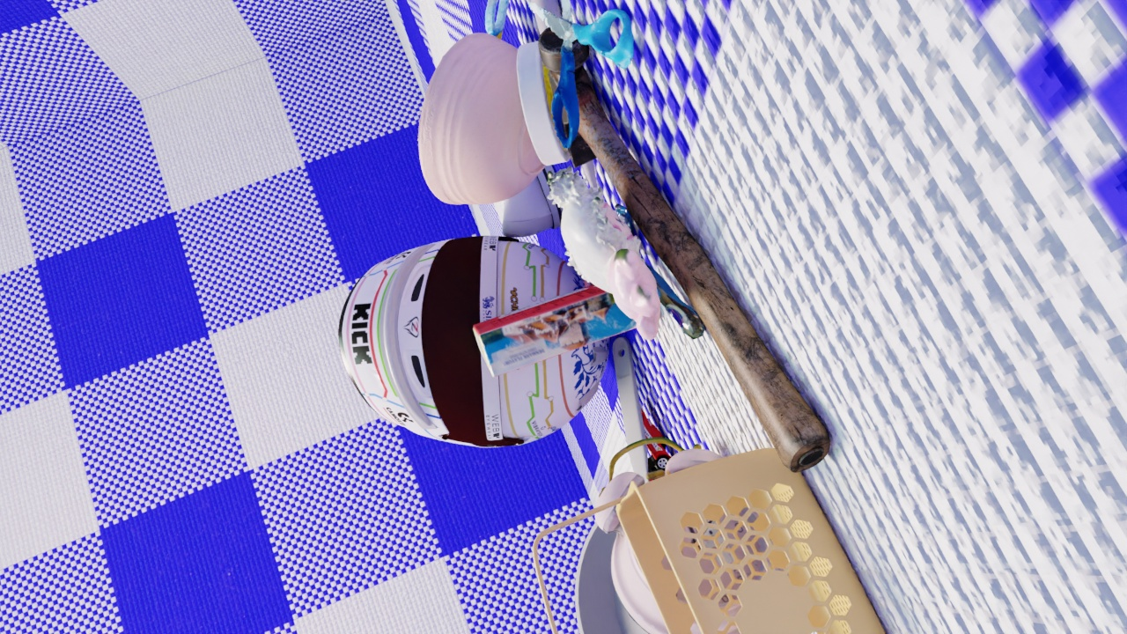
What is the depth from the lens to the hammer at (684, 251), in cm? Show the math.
Opposite edges: (576, 84), (825, 458)
Physical span across the line of sight: about 27.7 cm
Span in the image = sqrt((825 - 576)^2 + (458 - 84)^2) = 449 px
Focal length: about 810 px
Distance = focal length * physical span / span in the image = 810 * 27.7 / 449 = 50.0 cm
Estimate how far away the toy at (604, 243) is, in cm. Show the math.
Opposite edges: (548, 182), (661, 306)
Physical span across the line of sight: about 10.2 cm
Span in the image = sqrt((661 - 548)^2 + (306 - 182)^2) = 168 px
Distance = focal length * physical span / span in the image = 810 * 10.2 / 168 = 49.2 cm
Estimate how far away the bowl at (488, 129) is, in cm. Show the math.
Opposite edges: (481, 33), (481, 204)
Physical span across the line of sight: about 15.0 cm
Span in the image = 204 - 33 = 171 px
Distance = focal length * physical span / span in the image = 810 * 15.0 / 171 = 71.1 cm
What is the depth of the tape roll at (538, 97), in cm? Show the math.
Opposite edges: (523, 44), (556, 164)
Physical span across the line of sight: about 9.8 cm
Span in the image = sqrt((556 - 523)^2 + (164 - 44)^2) = 124 px
Distance = focal length * physical span / span in the image = 810 * 9.8 / 124 = 64.0 cm
